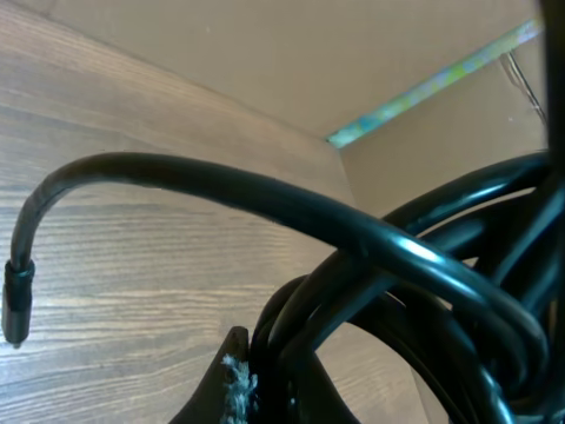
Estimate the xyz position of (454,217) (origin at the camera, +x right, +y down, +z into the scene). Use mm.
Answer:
(37, 1, 82)

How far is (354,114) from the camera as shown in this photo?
0.95 m

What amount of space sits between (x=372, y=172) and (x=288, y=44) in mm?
436

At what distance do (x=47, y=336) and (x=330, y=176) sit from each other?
718 mm

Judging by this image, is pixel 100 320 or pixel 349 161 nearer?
pixel 100 320

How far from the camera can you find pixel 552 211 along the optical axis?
0.08 metres

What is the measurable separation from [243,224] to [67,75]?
0.33m

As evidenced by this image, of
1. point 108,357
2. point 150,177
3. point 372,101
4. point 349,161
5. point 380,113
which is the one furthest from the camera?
point 349,161

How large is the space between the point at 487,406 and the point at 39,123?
0.50 metres

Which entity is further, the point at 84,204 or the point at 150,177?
the point at 84,204

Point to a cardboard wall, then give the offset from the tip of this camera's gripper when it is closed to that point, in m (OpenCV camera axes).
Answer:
(286, 59), offset (0.010, -0.313, 0.606)

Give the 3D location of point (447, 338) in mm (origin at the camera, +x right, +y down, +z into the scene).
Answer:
(35, 27, 82)

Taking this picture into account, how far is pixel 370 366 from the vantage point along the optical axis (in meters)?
0.75

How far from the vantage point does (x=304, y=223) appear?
67 millimetres

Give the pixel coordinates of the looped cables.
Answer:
(416, 277)

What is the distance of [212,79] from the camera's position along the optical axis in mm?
694

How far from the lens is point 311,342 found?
80 millimetres

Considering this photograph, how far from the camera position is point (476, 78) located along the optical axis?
2.812ft

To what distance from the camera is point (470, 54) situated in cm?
84.5
